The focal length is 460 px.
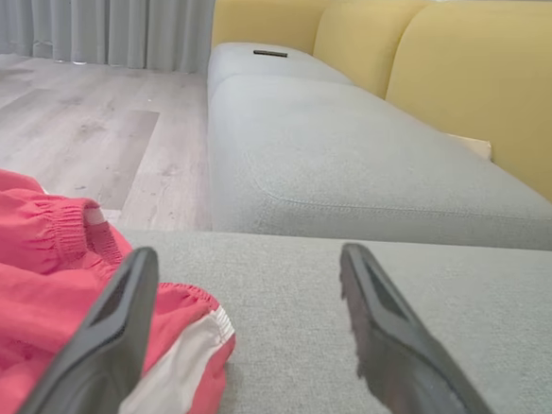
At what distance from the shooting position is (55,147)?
1.72 meters

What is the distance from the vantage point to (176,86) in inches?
122.43

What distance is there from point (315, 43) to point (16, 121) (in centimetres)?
172.6

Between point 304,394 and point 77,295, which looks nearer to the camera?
point 77,295

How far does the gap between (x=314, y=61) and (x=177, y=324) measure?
6.830 feet

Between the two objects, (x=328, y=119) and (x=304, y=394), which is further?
(x=328, y=119)

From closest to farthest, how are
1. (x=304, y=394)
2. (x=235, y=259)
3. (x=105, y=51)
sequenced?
1. (x=304, y=394)
2. (x=235, y=259)
3. (x=105, y=51)

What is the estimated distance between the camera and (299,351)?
1.023ft

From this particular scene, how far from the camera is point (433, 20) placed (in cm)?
146.5

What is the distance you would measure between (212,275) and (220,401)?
0.447 feet

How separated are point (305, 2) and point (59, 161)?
72.42 inches

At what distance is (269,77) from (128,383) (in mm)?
1503

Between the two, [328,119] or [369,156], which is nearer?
[369,156]

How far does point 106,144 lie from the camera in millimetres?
1819

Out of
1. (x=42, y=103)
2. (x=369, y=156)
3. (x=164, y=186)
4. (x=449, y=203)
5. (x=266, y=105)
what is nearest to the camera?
(x=449, y=203)

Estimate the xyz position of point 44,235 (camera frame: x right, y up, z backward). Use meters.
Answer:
(-0.136, -0.017, -0.263)

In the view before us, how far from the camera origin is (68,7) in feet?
11.13

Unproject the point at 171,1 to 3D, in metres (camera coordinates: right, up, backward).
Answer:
(-0.792, 1.560, -3.487)

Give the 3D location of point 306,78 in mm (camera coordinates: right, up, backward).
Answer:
(104, 440, -1611)

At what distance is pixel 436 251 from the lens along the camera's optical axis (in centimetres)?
49.8

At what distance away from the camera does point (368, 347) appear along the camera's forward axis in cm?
8.4

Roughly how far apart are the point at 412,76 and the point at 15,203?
4.801 feet

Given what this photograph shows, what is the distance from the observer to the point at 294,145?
2.818 ft
